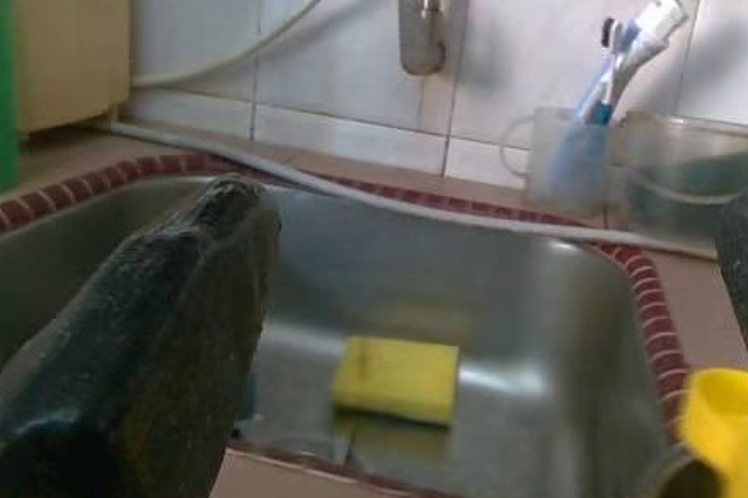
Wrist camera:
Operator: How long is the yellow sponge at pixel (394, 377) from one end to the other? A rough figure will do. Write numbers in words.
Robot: Four inches.
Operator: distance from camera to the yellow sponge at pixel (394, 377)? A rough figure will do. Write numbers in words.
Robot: Twenty-one inches.
